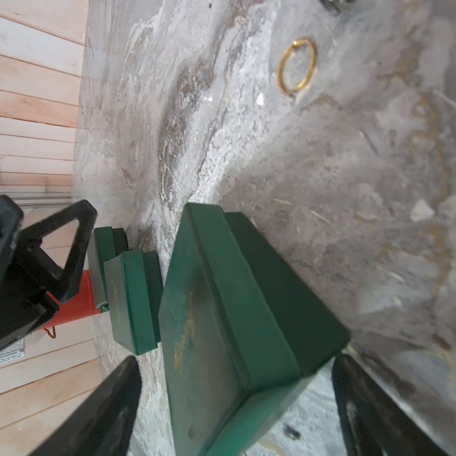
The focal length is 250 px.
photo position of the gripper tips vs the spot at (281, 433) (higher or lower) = higher
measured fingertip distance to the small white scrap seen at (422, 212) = 3.2 in
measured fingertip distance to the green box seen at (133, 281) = 6.6 in
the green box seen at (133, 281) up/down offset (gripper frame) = down: 2.3 in
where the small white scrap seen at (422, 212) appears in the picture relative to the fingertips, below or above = above
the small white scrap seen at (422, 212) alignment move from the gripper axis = right: 2.3 in and up: 2.2 in
